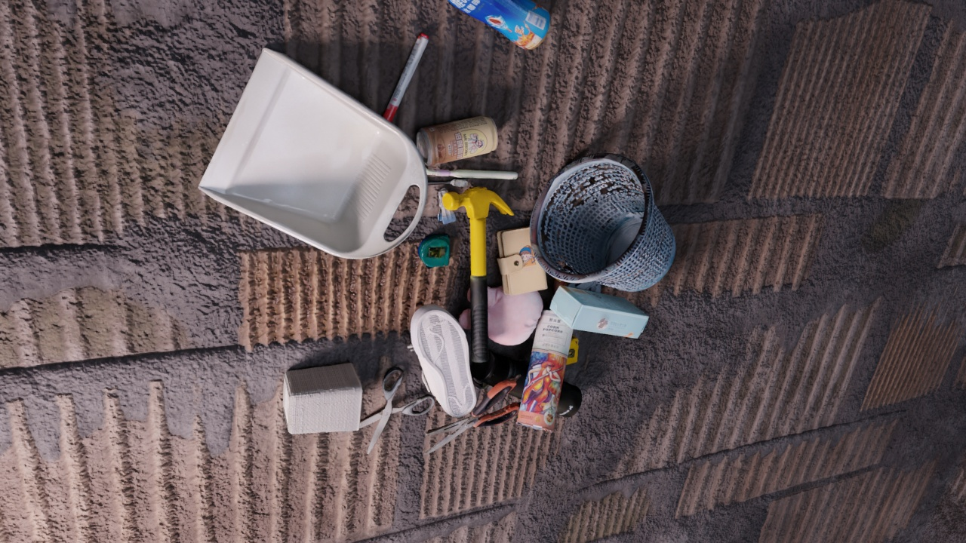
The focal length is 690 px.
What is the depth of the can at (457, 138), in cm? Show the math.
Edge pixels: (418, 149), (497, 130)
Physical size across the view: about 12.5 cm
Size in the image = sqrt((497 - 418)^2 + (149 - 130)^2) = 81 px
Distance from the camera = focal length * physical size / size in the image = 690 * 12.5 / 81 = 106.5 cm
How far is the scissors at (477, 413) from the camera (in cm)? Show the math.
Edge pixels: (426, 453), (519, 376)
Physical size across the view: about 21.9 cm
Size in the image = sqrt((519 - 426)^2 + (453 - 376)^2) = 121 px
Distance from the camera = focal length * physical size / size in the image = 690 * 21.9 / 121 = 124.9 cm
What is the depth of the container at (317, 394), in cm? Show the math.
Edge pixels: (283, 398), (362, 398)
Physical size across the view: about 13.1 cm
Size in the image = 362 - 283 = 79 px
Distance from the camera = focal length * physical size / size in the image = 690 * 13.1 / 79 = 114.4 cm
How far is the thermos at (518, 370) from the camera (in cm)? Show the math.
Edge pixels: (471, 363), (581, 406)
Physical size across the view: about 22.9 cm
Size in the image = sqrt((581 - 471)^2 + (406 - 363)^2) = 118 px
Distance from the camera = focal length * physical size / size in the image = 690 * 22.9 / 118 = 133.9 cm
